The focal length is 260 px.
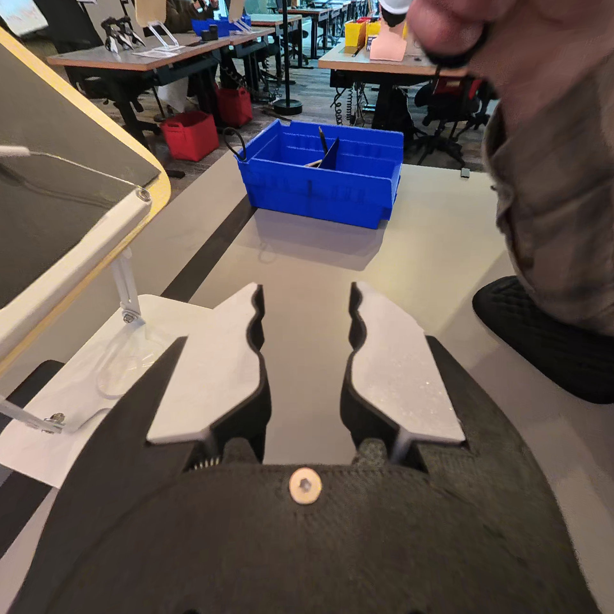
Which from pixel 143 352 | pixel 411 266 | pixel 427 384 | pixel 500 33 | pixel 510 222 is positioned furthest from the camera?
pixel 411 266

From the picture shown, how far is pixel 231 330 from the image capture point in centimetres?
9.3

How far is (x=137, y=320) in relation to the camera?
0.342m

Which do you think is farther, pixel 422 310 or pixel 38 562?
pixel 422 310

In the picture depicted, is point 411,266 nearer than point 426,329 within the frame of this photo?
No

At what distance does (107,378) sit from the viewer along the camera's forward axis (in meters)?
0.295

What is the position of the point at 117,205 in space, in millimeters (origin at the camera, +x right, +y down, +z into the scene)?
(-152, -82, 208)

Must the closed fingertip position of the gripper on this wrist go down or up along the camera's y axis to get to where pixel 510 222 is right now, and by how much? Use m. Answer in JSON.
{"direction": "up", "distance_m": 0.082}

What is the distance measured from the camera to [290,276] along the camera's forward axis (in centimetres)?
41.6

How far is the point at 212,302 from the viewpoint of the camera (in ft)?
1.252

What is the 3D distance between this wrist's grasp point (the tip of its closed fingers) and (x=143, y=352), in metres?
0.275

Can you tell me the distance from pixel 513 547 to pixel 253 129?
3.594 m

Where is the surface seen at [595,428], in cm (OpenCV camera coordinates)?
(30.7, 12.9, 27.4)

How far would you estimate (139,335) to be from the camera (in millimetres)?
335

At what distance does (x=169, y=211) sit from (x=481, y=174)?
0.737 metres

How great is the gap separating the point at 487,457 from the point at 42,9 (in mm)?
3330

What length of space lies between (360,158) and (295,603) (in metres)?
0.673

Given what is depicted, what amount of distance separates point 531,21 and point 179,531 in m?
0.285

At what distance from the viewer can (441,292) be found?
39.3 cm

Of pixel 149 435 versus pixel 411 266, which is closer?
pixel 149 435

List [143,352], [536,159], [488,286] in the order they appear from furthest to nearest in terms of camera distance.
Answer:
[488,286] → [143,352] → [536,159]

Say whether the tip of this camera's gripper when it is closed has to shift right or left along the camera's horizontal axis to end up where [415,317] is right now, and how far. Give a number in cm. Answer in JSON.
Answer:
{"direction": "right", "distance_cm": 15.4}

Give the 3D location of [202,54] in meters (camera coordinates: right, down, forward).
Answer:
(-0.848, -2.042, 2.086)

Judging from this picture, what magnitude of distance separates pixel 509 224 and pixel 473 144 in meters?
3.268

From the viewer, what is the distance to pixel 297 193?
1.568ft

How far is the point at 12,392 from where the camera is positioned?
0.296 meters

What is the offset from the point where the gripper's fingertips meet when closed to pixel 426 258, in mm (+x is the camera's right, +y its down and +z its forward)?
(204, -72, 299)
